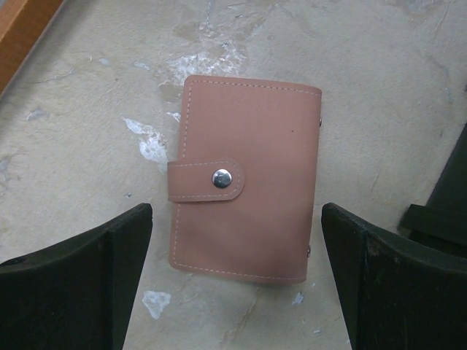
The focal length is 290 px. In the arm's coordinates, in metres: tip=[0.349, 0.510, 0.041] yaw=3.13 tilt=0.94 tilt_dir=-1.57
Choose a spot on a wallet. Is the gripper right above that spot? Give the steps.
Wallet: at (242, 174)
Going straight down, the gripper lands at: (236, 209)
Error right in the image ≈ 0.004 m
Error up in the image ≈ 0.018 m
Image right, in the arm's axes = (cos(yaw), sin(yaw)) = (cos(3.13), sin(3.13)) = (-1.000, 0.012)
Image up, in the arm's axes = (-sin(yaw), cos(yaw)) = (-0.012, -1.000)
Move = error right × image right + error up × image up = 0.004 × (-1.000, 0.012) + 0.018 × (-0.012, -1.000) = (-0.004, -0.018) m
Target = tip + move = (0.349, 0.510) + (-0.004, -0.018) = (0.345, 0.492) m
Distance to move = √((-0.004)² + (-0.018)²) = 0.018 m
Lined up (within 0.02 m)? 0.018 < 0.02, so yes
